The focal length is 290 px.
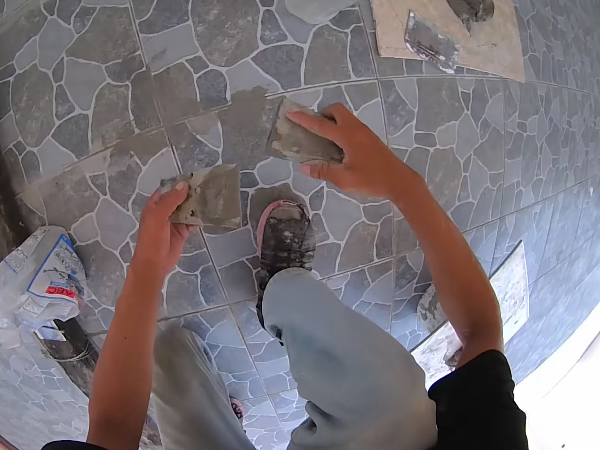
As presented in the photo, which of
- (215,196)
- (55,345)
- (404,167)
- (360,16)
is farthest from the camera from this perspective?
(55,345)

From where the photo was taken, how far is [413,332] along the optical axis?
833mm

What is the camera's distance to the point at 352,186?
0.330 meters

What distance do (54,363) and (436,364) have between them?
3.563 feet

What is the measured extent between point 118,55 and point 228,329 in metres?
0.640

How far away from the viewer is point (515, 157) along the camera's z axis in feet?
2.210

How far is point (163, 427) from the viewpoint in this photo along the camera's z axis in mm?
389

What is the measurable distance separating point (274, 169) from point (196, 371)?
40.8cm

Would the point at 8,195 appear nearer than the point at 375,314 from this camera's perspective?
Yes

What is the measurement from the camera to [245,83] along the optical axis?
17.80 inches

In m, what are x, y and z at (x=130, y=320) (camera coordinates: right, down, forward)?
(-0.218, 0.124, 0.317)

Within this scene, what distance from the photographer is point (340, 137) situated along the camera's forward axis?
1.091 feet

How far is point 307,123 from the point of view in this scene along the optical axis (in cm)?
33.7

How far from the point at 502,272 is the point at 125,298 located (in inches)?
28.49

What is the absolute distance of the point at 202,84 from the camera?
435 mm

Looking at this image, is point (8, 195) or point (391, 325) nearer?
point (8, 195)

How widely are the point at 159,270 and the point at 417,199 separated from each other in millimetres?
343

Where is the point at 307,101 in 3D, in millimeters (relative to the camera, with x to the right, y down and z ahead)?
(19, -222, 493)

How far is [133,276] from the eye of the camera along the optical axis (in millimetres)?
329

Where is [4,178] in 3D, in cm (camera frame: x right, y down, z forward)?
(-59.9, -11.4, 35.9)

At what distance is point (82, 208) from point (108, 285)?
0.611ft

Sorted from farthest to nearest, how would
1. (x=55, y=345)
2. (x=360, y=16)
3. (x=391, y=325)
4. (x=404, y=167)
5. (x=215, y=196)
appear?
(x=391, y=325) > (x=55, y=345) > (x=360, y=16) > (x=215, y=196) > (x=404, y=167)

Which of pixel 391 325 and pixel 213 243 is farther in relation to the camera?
pixel 391 325
